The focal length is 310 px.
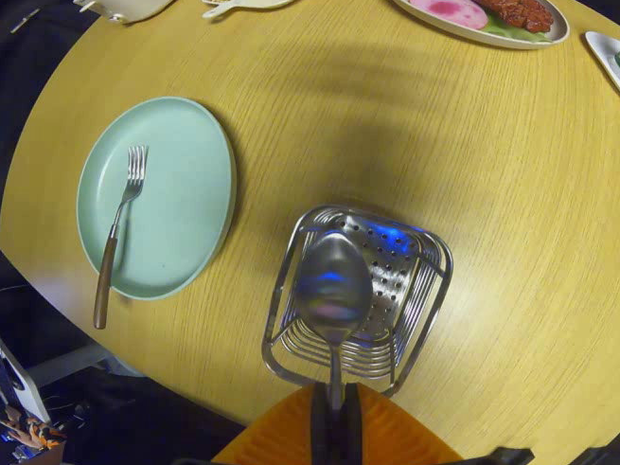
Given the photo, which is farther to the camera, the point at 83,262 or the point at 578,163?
the point at 83,262

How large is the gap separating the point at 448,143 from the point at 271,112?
0.153 metres

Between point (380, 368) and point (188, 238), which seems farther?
point (188, 238)

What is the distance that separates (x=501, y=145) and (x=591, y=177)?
0.099 meters

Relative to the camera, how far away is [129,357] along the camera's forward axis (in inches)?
12.86

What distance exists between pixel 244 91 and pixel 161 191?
134 mm

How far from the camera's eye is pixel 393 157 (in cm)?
23.5

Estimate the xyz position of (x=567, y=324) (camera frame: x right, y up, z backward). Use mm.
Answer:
(240, -91, -204)

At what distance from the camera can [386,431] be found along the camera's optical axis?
0.084m

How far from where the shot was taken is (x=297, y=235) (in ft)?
0.822

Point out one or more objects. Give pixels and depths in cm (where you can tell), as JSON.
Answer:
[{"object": "plate", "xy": [190, 197], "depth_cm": 26.9}, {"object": "shiny wire cutlery holder", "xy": [392, 277]}, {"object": "table", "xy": [484, 225], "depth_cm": 22.1}, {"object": "fork", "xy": [107, 266], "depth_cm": 26.1}]

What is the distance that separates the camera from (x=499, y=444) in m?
0.223

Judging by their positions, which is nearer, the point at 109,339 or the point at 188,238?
the point at 188,238

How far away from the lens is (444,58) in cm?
21.7

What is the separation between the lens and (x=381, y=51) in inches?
9.08

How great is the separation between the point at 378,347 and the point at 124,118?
0.355m

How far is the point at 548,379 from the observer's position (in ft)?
0.686

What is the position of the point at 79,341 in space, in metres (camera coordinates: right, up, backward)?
(-1.182, -0.566, -1.146)
